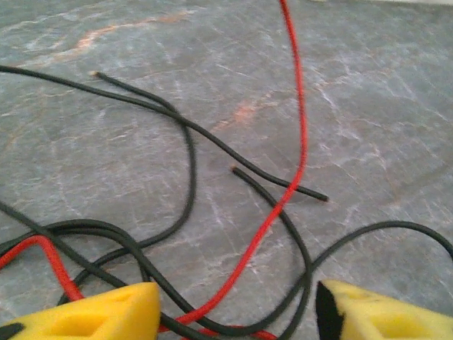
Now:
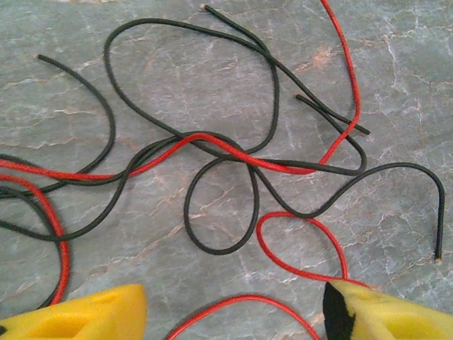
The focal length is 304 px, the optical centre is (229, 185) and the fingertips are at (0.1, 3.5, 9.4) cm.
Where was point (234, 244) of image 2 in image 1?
out of view
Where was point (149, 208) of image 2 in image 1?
out of view
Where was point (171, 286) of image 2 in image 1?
out of view
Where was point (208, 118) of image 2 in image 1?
[93, 201]
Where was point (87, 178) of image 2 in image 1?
out of view
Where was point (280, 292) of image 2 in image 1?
out of view
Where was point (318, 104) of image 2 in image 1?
[248, 167]
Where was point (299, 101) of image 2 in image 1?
[223, 164]
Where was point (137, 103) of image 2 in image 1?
out of view
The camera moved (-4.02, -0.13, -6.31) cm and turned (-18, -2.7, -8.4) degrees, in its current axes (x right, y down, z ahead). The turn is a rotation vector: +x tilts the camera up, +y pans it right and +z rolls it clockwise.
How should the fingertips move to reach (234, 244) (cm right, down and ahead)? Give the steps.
Same point in image 1: out of view, so can't triangulate
Estimated depth ≈ 18.9 cm
Right of the camera = (x − centre x) × depth ÷ focal length = (234 − 229) × 18.9 ÷ 304 = 0.3 cm
Down from the camera = (y − centre y) × depth ÷ focal length = (244 − 185) × 18.9 ÷ 304 = 3.7 cm
From the fingertips = (right, down, depth) − fingertips = (0.3, 3.7, 18.9) − (0.1, 3.5, 9.4) = (0.2, 0.2, 9.5) cm
Between the fingers? no
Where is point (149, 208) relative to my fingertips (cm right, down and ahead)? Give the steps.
Same point in image 1: out of view, so can't triangulate
Estimated depth ≈ 18.5 cm
Right of the camera = (x − centre x) × depth ÷ focal length = (149 − 229) × 18.5 ÷ 304 = -4.9 cm
Down from the camera = (y − centre y) × depth ÷ focal length = (208 − 185) × 18.5 ÷ 304 = 1.4 cm
From the fingertips = (right, down, depth) − fingertips = (-4.9, 1.4, 18.5) − (0.1, 3.5, 9.4) = (-5.0, -2.1, 9.1) cm
Between the fingers? no
